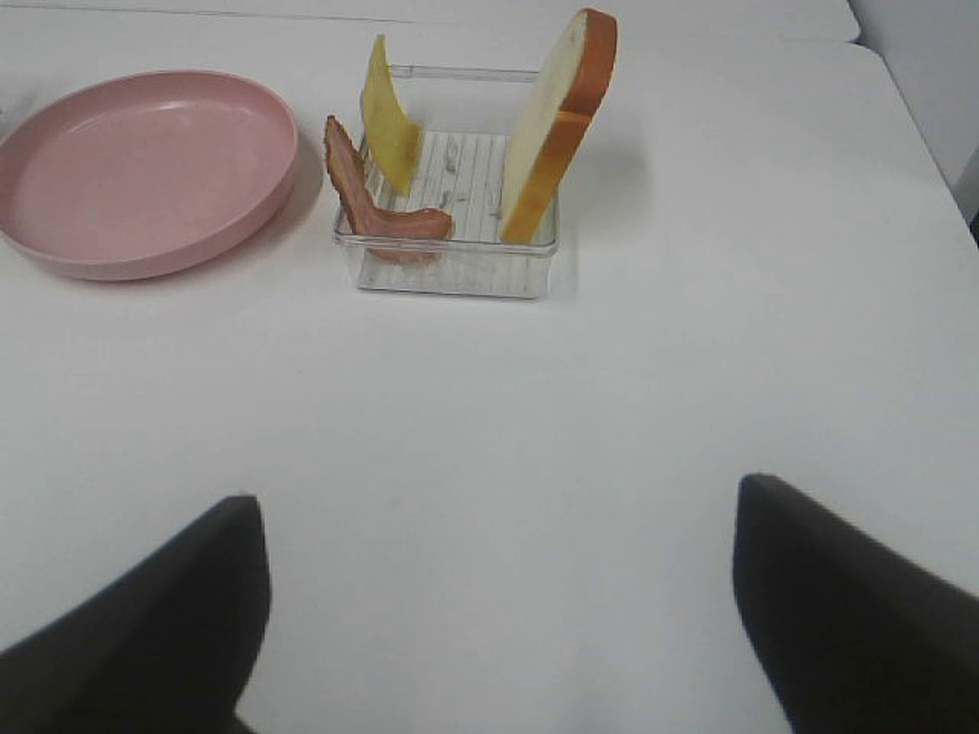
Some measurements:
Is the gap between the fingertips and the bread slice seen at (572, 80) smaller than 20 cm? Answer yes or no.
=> No
